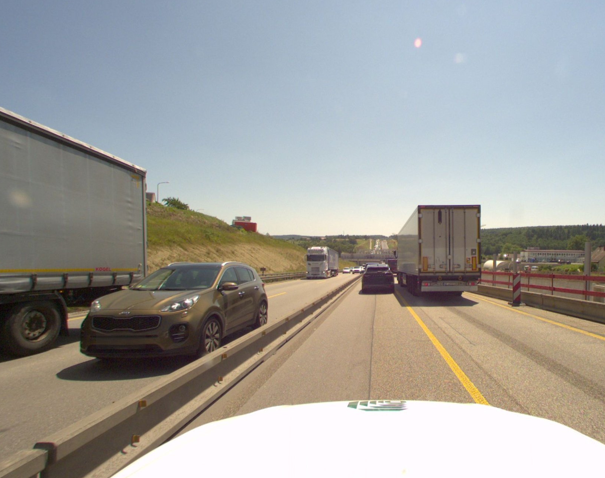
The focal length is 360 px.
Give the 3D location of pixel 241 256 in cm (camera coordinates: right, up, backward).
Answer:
(-739, -231, -4911)

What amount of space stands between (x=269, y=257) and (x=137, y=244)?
5157cm

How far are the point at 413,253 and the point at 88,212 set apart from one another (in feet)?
41.2

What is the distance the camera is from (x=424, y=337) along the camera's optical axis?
6.93m

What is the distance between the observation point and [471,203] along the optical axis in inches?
538

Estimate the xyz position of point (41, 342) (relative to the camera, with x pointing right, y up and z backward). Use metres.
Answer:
(-4.63, -1.91, -7.54)

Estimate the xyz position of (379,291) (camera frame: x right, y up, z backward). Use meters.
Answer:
(4.59, -3.01, -20.46)

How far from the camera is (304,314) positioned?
9.43m

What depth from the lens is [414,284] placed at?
16712 mm

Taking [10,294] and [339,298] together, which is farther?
[339,298]

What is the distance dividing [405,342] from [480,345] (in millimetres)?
1417

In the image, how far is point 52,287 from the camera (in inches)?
295

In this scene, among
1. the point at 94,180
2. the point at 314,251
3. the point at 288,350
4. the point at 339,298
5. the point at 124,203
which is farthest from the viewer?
the point at 314,251

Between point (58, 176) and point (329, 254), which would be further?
point (329, 254)

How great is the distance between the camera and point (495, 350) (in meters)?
5.63

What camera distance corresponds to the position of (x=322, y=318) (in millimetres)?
10331

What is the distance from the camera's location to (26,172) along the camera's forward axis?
23.7ft

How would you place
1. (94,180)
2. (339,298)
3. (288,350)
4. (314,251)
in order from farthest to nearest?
(314,251), (339,298), (94,180), (288,350)

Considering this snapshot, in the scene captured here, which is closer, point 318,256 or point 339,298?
point 339,298

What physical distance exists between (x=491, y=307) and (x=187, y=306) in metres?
10.1

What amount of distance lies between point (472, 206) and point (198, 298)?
1141cm

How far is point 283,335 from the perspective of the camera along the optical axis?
7.23m

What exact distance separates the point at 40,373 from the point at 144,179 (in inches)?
217
